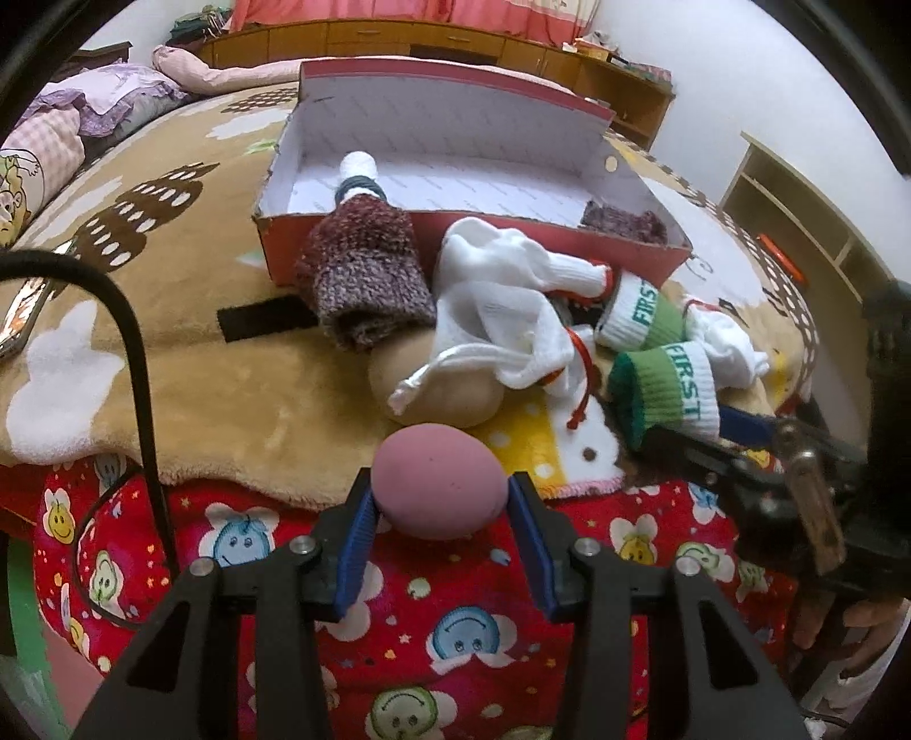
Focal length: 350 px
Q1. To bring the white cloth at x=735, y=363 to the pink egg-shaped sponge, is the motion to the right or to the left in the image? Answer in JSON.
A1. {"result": "left"}

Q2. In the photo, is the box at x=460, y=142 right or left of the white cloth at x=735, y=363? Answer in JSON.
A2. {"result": "left"}

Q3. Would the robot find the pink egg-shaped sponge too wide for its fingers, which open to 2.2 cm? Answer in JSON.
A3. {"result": true}

